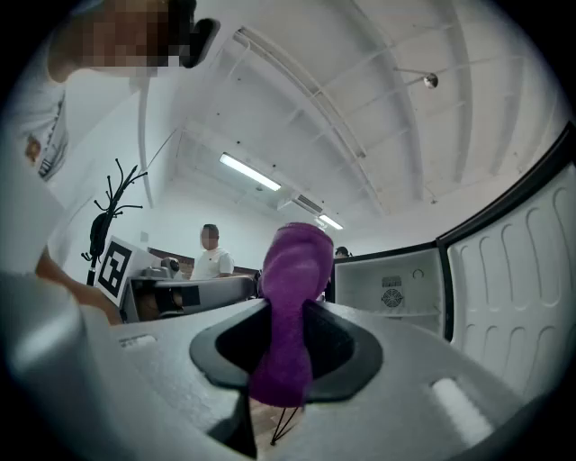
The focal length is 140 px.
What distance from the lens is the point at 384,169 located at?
2855 millimetres

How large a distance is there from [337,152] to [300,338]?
3.242 meters

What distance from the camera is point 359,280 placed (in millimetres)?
658

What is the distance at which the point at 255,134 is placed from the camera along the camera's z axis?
2.334 m

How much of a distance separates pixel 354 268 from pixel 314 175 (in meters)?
3.066

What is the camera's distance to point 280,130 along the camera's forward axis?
2260 millimetres

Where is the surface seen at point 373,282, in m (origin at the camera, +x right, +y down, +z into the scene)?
(0.430, 0.271, 0.603)

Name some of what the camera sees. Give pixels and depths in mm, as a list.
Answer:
- cloth [292, 305]: 95 mm
- fridge [387, 289]: 538 mm

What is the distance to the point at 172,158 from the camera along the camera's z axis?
6.967 ft

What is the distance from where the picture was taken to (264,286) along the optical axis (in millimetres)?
100

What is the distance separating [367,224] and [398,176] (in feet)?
7.315

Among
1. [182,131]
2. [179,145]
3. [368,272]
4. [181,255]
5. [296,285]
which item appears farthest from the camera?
[181,255]

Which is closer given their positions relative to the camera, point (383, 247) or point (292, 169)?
point (292, 169)

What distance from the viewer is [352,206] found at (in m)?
4.337

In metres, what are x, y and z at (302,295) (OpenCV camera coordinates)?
(0.011, 0.050, 0.096)

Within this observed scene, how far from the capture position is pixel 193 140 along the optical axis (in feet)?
6.931

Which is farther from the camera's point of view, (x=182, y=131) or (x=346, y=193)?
(x=346, y=193)

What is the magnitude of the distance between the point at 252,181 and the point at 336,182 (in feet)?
7.140
